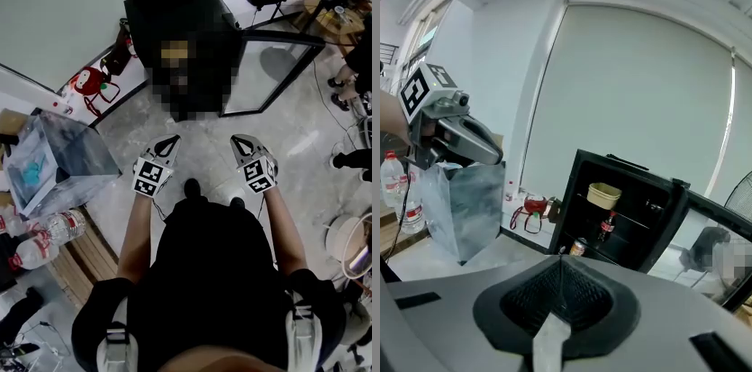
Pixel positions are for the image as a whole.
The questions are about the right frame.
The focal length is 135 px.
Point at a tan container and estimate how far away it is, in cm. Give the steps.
Location: (603, 195)
Opposite edges: (588, 189), (617, 201)
Apparent size = √((617 - 588)² + (201 - 189)²) = 31 px
Actual size ≈ 11.8 cm
Distance = focal length × actual size / apparent size = 135 × 11.8 / 31 = 51.4 cm
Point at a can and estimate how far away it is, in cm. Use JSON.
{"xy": [578, 247], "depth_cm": 64.3}
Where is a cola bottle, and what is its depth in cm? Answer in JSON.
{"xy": [607, 226], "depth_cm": 61.5}
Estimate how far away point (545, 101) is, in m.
1.171
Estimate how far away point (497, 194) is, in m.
1.155
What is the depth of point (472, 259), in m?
0.989
